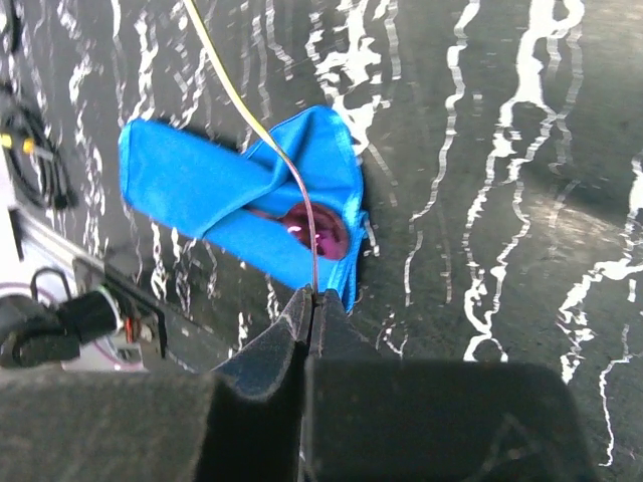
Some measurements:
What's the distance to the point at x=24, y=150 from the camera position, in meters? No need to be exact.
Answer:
0.61 meters.
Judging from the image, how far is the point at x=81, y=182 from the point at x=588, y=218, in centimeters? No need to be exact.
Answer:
About 53 centimeters apart.
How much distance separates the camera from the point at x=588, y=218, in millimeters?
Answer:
205 millimeters, roughly.
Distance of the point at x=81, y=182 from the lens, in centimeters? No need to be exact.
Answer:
53 centimeters.
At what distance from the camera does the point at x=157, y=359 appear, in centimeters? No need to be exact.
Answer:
55 centimeters, roughly.
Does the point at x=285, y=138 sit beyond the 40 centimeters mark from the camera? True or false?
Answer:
False
